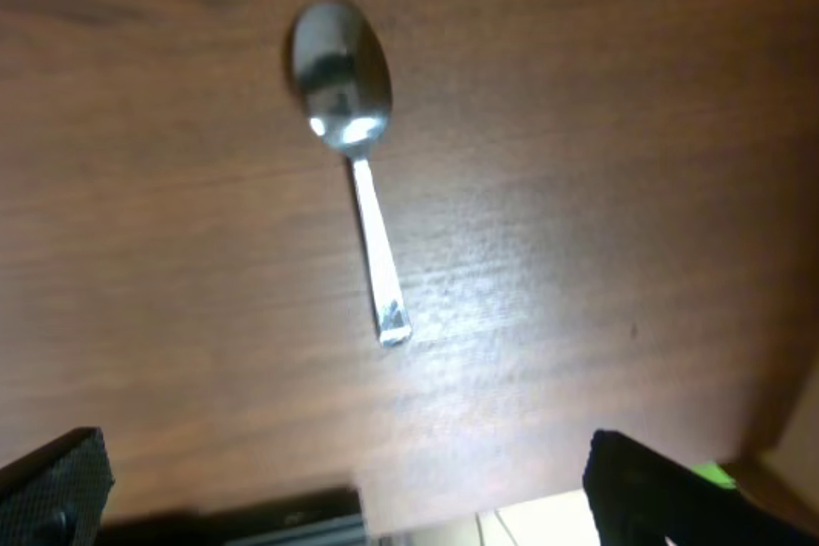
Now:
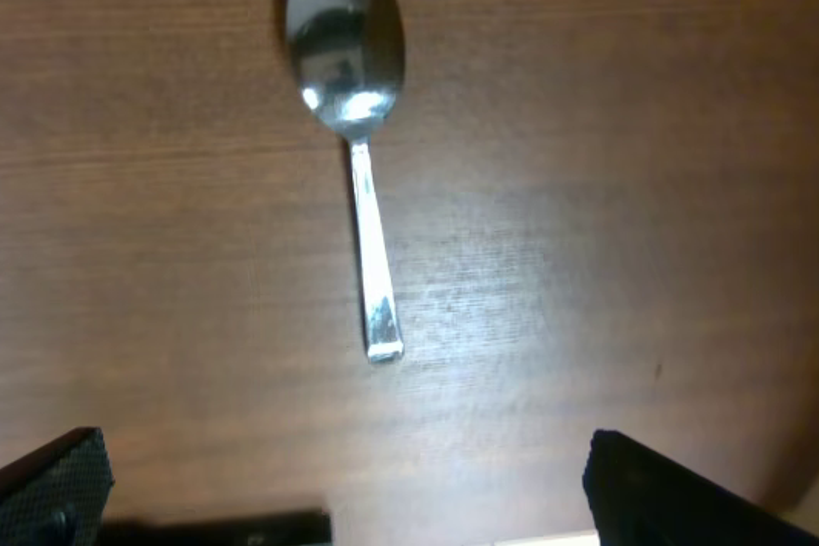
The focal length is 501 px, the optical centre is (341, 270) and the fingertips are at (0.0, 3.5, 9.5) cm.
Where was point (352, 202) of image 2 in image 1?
[357, 209]
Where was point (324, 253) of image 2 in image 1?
[335, 253]
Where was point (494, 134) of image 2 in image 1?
[470, 142]
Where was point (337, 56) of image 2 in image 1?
[336, 90]
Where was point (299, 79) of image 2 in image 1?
[307, 112]
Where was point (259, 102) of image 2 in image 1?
[275, 134]
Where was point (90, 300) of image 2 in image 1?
[128, 313]
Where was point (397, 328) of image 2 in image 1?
[405, 314]
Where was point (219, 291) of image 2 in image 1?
[244, 295]
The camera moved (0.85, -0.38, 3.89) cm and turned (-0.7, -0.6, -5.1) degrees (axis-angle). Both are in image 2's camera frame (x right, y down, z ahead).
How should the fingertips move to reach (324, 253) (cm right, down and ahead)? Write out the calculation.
Match in image 1: (335, 253)
Lens distortion: small
Without the rotation = (335, 253) rotated by (0.7, 0.6, 5.1) degrees = (342, 247)
Shift in x = 342 - 324 = 18 px
Pixels from centre = 342 - 341 = 1 px
Depth = (focal length · move right - pixels from centre · move ahead) / shift = (501 · 0.85 - 1 · 3.89) / 18 = (425.85 - 3.89) / 18 = 421.96 / 18 = 23.4 cm
Right of the camera = (x - centre x) · depth / focal length = (324 - 341) · 23.4 / 501 = -0.8 cm
Down from the camera = (y - centre y) · depth / focal length = (253 - 270) · 23.4 / 501 = -0.8 cm
Offset = (right, down, depth) - fingertips = (-0.8, -0.8, 23.4) - (0.0, 3.5, 9.5) = (-0.8, -4.3, 13.9) cm
Between the fingers? no
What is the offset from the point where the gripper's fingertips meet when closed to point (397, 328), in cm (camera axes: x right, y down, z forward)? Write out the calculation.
Match in image 1: (405, 314)
Lens distortion: small
Without the rotation = (405, 314) rotated by (0.7, 0.6, 5.1) degrees = (406, 314)
Shift in y = 314 - 328 = -14 px
Pixels from centre = 314 - 270 = 44 px
Depth = (focal length · move down - pixels from centre · move ahead) / shift = (501 · (-0.38) - 44 · 3.89) / (-14) = (-190.38 - 171.16) / (-14) = -361.54 / (-14) = 25.8 cm
Right of the camera = (x - centre x) · depth / focal length = (397 - 341) · 25.8 / 501 = 2.9 cm
Down from the camera = (y - centre y) · depth / focal length = (328 - 270) · 25.8 / 501 = 3.0 cm
Offset = (right, down, depth) - fingertips = (2.9, 3.0, 25.8) - (0.0, 3.5, 9.5) = (2.9, -0.5, 16.3) cm
Between the fingers? no
